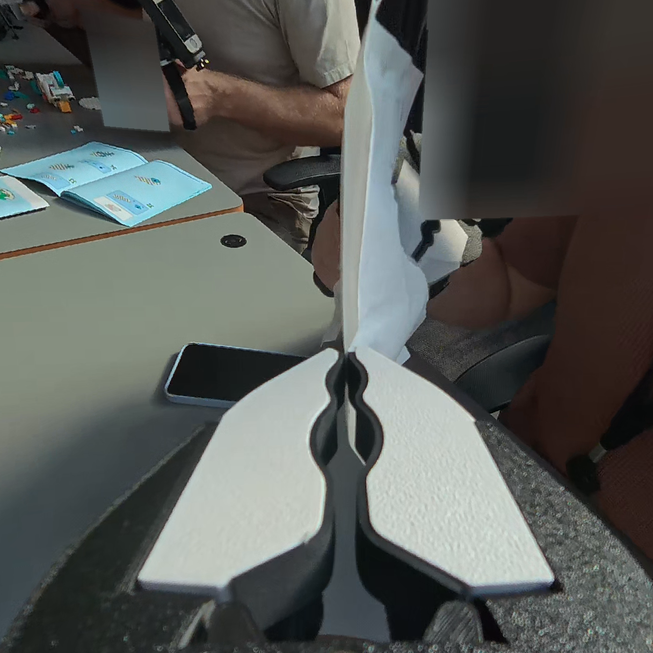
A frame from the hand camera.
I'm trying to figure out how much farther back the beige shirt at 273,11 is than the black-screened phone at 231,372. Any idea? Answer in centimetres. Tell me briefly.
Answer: by 39.8 cm
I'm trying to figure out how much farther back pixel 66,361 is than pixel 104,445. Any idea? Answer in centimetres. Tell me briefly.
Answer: by 6.9 cm
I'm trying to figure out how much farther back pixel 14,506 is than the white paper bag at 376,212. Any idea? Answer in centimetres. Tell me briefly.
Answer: by 17.7 cm
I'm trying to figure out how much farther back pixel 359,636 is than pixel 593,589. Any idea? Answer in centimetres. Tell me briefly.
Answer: by 20.2 cm
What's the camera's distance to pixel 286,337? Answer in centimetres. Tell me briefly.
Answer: Approximately 48.3 cm.
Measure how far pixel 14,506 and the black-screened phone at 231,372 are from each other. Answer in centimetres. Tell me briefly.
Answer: approx 19.3 cm
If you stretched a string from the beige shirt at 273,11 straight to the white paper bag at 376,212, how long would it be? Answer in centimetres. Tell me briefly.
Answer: 84.8 cm or so.
